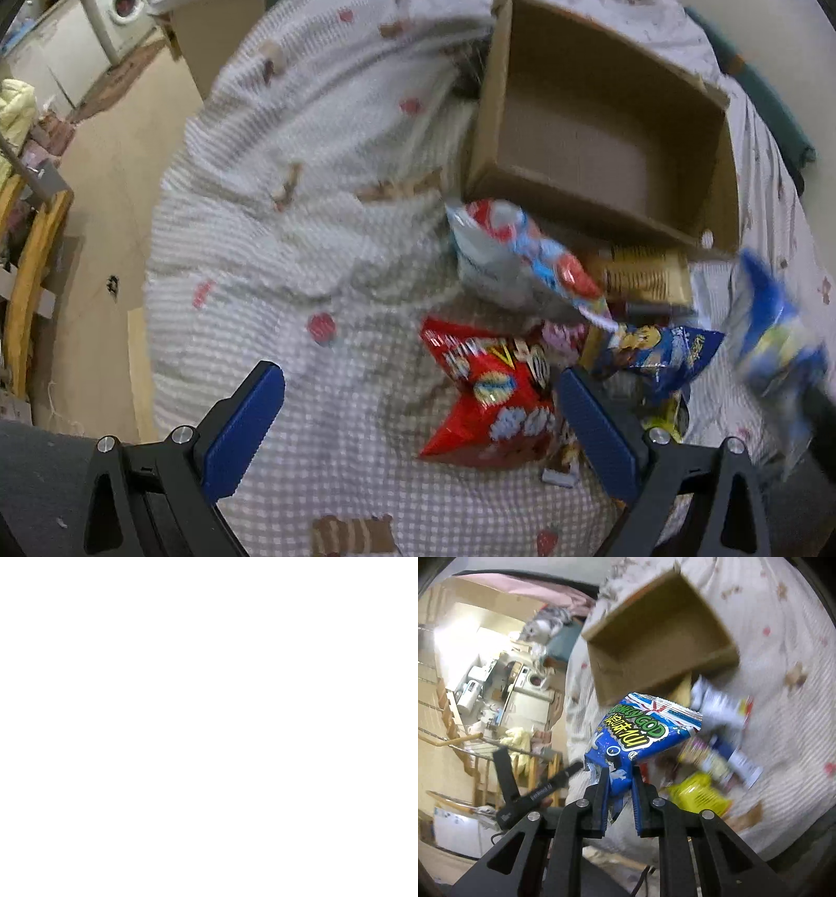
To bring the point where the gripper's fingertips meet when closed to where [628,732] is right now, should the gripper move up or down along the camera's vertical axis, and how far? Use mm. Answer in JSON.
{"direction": "up", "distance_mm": 35}

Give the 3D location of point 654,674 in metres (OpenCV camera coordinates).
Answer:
(0.074, -0.125, 0.338)

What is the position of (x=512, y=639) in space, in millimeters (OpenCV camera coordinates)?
(-2050, -1724, 2177)

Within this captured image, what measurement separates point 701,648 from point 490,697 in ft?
10.817

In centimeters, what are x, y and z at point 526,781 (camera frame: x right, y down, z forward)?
(-116.5, 62.1, 167.8)

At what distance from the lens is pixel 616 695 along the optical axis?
0.364 m

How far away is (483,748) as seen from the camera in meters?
1.562

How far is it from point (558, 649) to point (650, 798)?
681mm

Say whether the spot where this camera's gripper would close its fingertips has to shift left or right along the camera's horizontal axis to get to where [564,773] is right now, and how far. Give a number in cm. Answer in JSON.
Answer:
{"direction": "left", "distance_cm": 7.9}

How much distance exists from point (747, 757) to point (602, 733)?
0.193 metres

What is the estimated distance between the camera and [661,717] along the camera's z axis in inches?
5.06

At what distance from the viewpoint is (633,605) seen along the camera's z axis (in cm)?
25.0

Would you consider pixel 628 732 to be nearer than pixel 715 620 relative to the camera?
Yes

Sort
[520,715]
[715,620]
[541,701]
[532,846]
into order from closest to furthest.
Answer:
[532,846] → [715,620] → [520,715] → [541,701]

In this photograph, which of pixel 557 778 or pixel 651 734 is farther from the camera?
pixel 557 778

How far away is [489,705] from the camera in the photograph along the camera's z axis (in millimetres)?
2193

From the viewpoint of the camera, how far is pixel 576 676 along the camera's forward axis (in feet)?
1.857

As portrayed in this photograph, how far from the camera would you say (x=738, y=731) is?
0.508 ft

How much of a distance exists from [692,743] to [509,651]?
11.178 ft

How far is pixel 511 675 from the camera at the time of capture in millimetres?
2366

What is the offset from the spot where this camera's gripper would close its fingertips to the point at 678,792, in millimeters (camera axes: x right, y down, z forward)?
(73, 41, 55)

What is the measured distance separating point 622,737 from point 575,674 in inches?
20.67

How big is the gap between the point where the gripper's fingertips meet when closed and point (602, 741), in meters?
0.032

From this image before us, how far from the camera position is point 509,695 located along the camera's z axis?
2207 millimetres

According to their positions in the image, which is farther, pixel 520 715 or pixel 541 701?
pixel 541 701

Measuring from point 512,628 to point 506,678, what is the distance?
41.66 inches

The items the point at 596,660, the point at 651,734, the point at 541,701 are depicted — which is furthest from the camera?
the point at 541,701
